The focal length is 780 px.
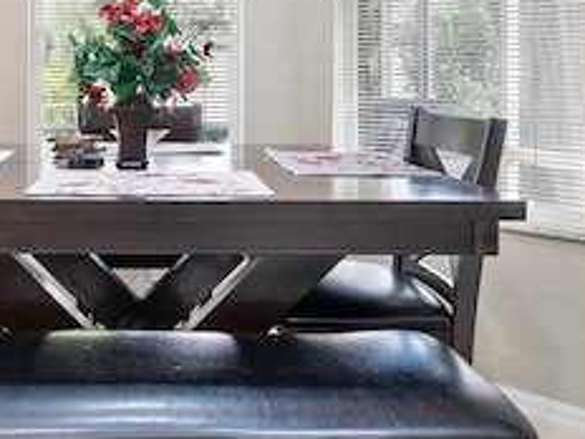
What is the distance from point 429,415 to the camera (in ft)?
3.99

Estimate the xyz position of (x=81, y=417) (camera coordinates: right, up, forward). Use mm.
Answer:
(-297, -272, 1109)

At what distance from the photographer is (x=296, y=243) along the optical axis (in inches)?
50.7

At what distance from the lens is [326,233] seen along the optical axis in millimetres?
1294

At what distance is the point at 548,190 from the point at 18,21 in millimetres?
1981

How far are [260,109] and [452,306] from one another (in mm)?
1478

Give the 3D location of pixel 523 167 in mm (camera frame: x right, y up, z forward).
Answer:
(719, 185, 2736)

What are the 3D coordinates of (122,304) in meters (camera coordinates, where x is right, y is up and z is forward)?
(-0.37, -0.18, 1.70)

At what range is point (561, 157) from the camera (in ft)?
8.71

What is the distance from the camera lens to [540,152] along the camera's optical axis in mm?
2691

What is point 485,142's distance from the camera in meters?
1.83

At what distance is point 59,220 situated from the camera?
1208 millimetres

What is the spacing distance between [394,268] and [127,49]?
1009mm

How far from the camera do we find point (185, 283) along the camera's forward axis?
1675mm

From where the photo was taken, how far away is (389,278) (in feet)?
6.84

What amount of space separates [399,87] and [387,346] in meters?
1.67

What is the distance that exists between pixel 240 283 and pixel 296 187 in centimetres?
23
